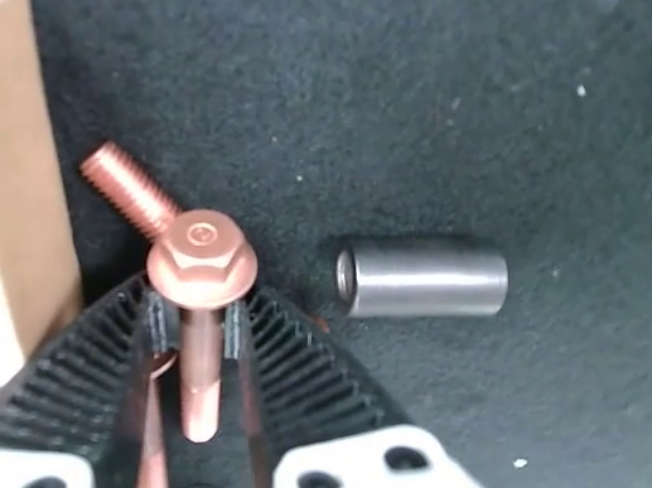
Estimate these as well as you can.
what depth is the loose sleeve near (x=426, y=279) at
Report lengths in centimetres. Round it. 12 centimetres from the camera.
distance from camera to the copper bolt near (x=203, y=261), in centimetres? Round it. It's about 10 centimetres away.
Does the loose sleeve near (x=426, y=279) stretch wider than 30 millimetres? No.
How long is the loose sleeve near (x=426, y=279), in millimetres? It's 35 millimetres long.
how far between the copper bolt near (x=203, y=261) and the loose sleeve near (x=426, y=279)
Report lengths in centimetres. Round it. I get 5 centimetres.
